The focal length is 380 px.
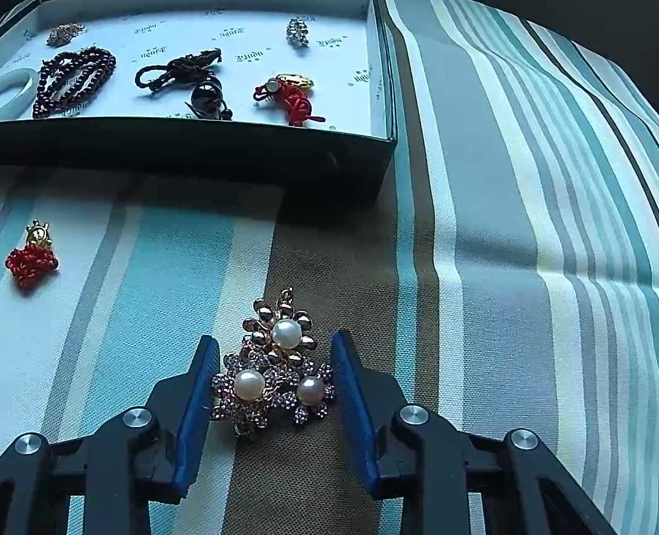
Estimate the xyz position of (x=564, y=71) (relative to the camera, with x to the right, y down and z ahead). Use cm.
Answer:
(27.0, -20.8, 31.5)

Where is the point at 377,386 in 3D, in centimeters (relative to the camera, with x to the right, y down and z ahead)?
(1.3, 3.1, 9.5)

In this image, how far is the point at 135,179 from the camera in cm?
15.7

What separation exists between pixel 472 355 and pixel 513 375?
0.069 feet

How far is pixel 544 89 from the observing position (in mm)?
251

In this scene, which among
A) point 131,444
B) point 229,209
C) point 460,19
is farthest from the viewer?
point 460,19

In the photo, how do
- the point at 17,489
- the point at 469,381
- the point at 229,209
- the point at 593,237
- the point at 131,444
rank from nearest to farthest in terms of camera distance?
the point at 17,489 < the point at 131,444 < the point at 469,381 < the point at 229,209 < the point at 593,237

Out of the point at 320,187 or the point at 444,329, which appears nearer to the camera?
the point at 444,329

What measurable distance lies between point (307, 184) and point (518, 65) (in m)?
0.252

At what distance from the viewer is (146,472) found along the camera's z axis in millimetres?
61

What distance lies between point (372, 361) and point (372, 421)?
0.050 m

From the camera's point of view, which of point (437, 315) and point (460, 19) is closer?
point (437, 315)

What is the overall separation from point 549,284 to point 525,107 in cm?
14.8

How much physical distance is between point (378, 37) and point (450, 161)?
0.091 m

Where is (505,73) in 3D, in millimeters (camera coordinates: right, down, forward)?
(147, -151, 250)

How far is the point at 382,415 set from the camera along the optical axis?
0.274 ft

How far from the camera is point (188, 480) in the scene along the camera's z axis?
67 millimetres

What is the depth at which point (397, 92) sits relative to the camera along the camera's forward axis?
0.694ft

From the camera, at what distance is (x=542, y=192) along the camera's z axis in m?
0.185

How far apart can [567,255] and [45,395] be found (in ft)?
0.799

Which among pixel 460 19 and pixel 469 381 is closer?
pixel 469 381

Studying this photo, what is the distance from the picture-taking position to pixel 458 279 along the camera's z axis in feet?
0.493

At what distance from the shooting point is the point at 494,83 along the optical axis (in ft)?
0.784
